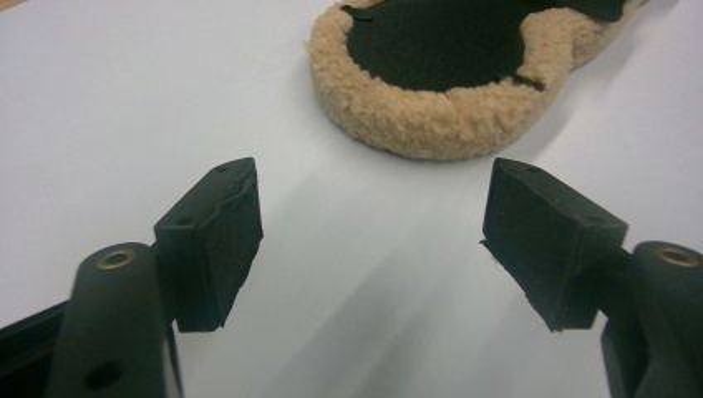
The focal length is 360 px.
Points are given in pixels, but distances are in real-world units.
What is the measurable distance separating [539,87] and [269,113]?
0.445 ft

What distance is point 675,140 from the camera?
175 millimetres

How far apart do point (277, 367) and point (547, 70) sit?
0.171 meters

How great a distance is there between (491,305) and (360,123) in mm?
96

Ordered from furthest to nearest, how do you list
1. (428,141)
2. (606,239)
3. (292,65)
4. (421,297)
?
(292,65) > (428,141) > (421,297) > (606,239)

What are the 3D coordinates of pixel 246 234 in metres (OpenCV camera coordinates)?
(-0.027, 0.009, 0.093)

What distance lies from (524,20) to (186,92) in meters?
0.195

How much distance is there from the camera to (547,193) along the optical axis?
0.276 ft

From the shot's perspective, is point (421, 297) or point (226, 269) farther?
point (421, 297)

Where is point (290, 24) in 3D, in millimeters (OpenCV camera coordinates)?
(-42, -124, 254)

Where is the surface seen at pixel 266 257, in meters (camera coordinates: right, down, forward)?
(-0.035, 0.025, 0.148)

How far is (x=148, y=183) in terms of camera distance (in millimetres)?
174

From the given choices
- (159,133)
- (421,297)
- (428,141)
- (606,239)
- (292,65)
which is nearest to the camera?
(606,239)

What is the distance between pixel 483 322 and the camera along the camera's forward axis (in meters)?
0.130

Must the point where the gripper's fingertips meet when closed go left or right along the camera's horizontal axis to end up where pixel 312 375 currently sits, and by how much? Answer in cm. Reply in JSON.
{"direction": "left", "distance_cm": 2.3}

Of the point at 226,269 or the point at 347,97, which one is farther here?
the point at 347,97

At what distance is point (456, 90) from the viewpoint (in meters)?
0.160

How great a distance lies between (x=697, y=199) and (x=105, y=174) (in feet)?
0.899

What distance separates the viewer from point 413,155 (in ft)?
0.549

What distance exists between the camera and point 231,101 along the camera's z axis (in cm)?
20.6

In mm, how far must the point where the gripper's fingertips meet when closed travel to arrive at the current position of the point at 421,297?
42

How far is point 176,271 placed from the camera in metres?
0.075

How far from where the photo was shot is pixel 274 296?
0.138 m

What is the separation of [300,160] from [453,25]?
0.111m

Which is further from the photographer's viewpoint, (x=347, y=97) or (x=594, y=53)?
(x=594, y=53)

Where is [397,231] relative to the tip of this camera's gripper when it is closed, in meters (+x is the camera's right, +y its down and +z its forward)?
(0.009, 0.007, 0.040)

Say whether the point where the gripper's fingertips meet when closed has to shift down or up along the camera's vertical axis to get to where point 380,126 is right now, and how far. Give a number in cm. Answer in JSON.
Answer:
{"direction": "up", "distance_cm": 3.9}
